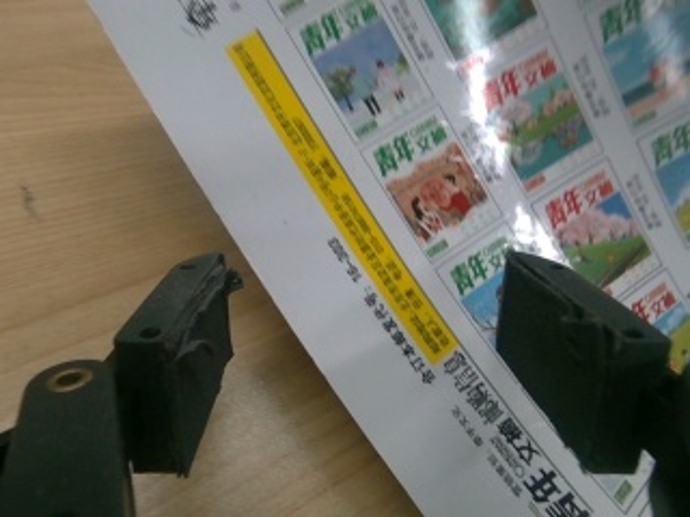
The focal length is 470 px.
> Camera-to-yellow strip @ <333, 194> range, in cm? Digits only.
10.3
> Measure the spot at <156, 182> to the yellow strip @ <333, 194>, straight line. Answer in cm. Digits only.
8.1
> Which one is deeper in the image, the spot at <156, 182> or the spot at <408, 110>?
spot at <156, 182>
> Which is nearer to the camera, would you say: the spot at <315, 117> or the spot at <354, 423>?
spot at <315, 117>
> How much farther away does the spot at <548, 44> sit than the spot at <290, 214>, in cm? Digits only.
2.9
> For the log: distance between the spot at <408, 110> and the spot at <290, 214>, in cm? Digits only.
4.1
